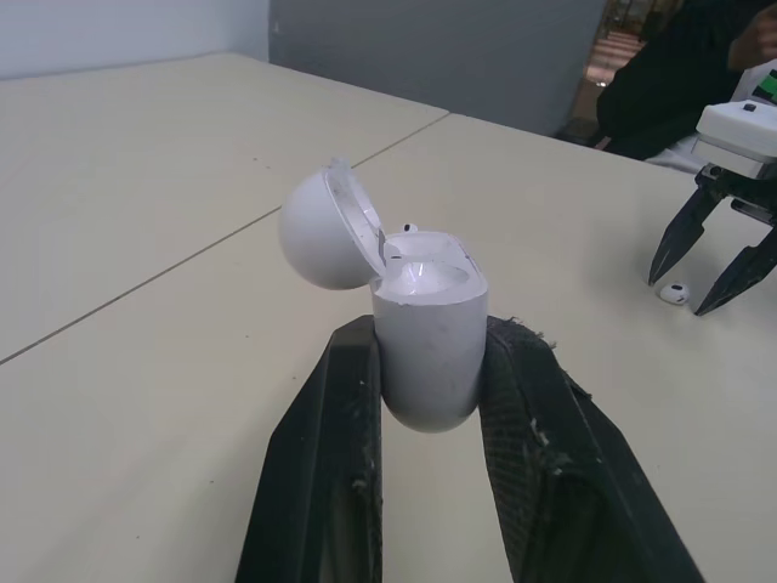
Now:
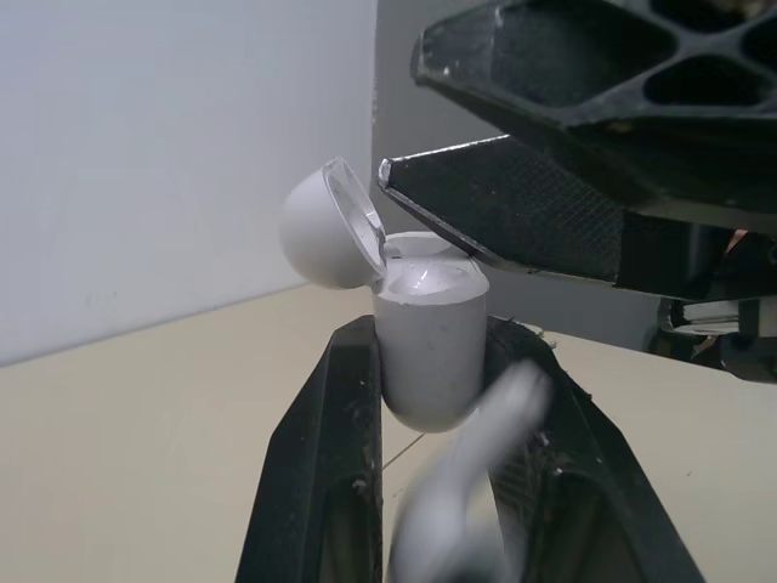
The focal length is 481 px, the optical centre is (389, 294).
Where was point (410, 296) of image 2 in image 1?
moved
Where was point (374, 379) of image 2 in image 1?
on the gripper
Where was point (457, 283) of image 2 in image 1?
moved
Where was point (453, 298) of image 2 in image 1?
moved
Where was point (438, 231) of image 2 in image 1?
moved
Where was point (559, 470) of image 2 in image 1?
on the gripper
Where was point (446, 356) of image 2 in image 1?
moved
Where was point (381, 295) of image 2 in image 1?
moved
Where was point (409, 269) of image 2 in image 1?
moved
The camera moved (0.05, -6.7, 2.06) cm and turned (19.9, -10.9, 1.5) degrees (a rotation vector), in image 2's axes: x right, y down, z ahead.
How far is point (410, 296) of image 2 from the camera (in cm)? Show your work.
Match in image 1: it moved, so can't triangulate
Estimated depth ≈ 7.5 cm
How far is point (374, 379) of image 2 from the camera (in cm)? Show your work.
Match in image 1: it moves with the camera, so can't triangulate
Estimated depth ≈ 7.0 cm
